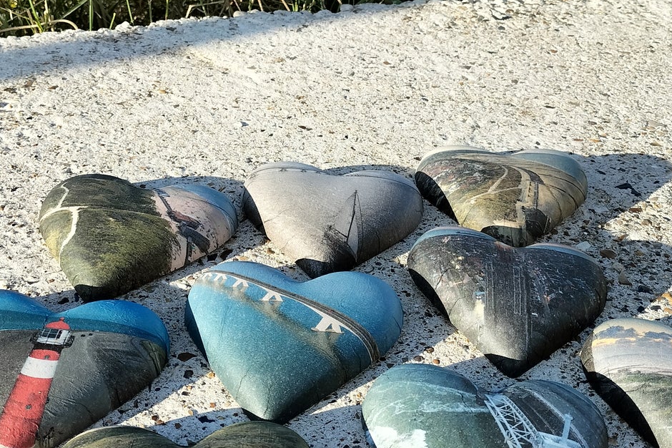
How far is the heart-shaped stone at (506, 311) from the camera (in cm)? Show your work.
Edges: (435, 228), (556, 349)
Actual size ≈ 8.2 cm
Size in pixels = √((556 - 435)² + (349 - 228)²) = 171 px
Focal length ≈ 1050 px
Distance = focal length × actual size / size in pixels = 1050 × 8.2 / 171 = 50.4 cm
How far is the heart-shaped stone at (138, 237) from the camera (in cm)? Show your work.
Edges: (39, 224), (238, 224)
Actual size ≈ 10.2 cm
Size in pixels = 238 - 39 = 199 px
Distance = focal length × actual size / size in pixels = 1050 × 10.2 / 199 = 53.8 cm
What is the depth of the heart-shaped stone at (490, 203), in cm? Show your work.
Edges: (415, 182), (587, 189)
Actual size ≈ 9.6 cm
Size in pixels = √((587 - 415)² + (189 - 182)²) = 172 px
Distance = focal length × actual size / size in pixels = 1050 × 9.6 / 172 = 58.6 cm
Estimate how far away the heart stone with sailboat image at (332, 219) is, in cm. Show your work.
Edges: (242, 203), (420, 221)
Actual size ≈ 9.4 cm
Size in pixels = √((420 - 242)² + (221 - 203)²) = 179 px
Distance = focal length × actual size / size in pixels = 1050 × 9.4 / 179 = 55.1 cm
